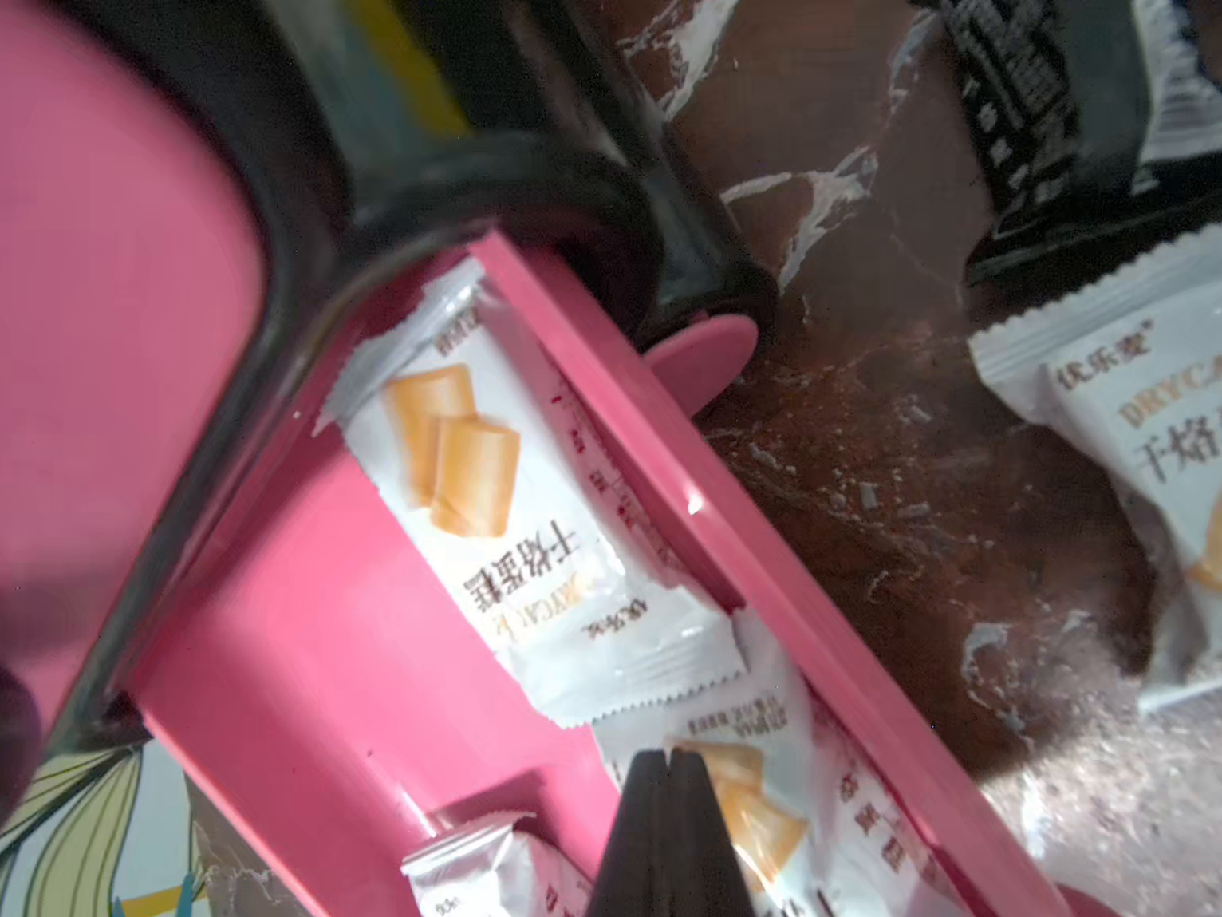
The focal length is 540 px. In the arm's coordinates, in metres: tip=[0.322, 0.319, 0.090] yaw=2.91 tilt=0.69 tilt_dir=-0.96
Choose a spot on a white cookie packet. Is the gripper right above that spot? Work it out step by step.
White cookie packet: pixel (788, 796)
Spot straight below the gripper: (801, 648)
Gap right in the image ≈ 0.018 m (measured parallel to the ground, though from here the point appears left of the landing spot)
Gap up in the image ≈ -0.003 m
Image right, in the arm's axes = (cos(yaw), sin(yaw)) = (cos(2.91), sin(2.91)) = (-0.973, 0.230)
Image up, in the arm's axes = (-sin(yaw), cos(yaw)) = (-0.230, -0.973)
Move = gap right · image right + gap up · image up = 0.018 · (-0.973, 0.230) + (-0.003) · (-0.230, -0.973) = (-0.017, 0.007) m
Goal = tip + move = (0.322, 0.319) + (-0.017, 0.007) = (0.305, 0.326) m
Length of the move = √((-0.017)² + 0.007²) = 0.018 m
Lined up (within 0.02 m)? 0.018 < 0.02, so yes
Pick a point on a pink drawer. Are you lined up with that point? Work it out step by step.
Pink drawer: pixel (307, 647)
Spot straight below the gripper: (801, 648)
Gap right in the image ≈ -0.129 m
Gap up in the image ≈ -0.002 m
Image right, in the arm's axes = (cos(yaw), sin(yaw)) = (cos(2.91), sin(2.91)) = (-0.973, 0.230)
Image up, in the arm's axes = (-sin(yaw), cos(yaw)) = (-0.230, -0.973)
Move = gap right · image right + gap up · image up = -0.129 · (-0.973, 0.230) + (-0.002) · (-0.230, -0.973) = (0.126, -0.028) m
Goal = tip + move = (0.322, 0.319) + (0.126, -0.028) = (0.448, 0.291) m
Length of the move = √(0.126² + (-0.028)²) = 0.129 m
Lined up (within 0.02 m)? 0.129 ≥ 0.02, so no
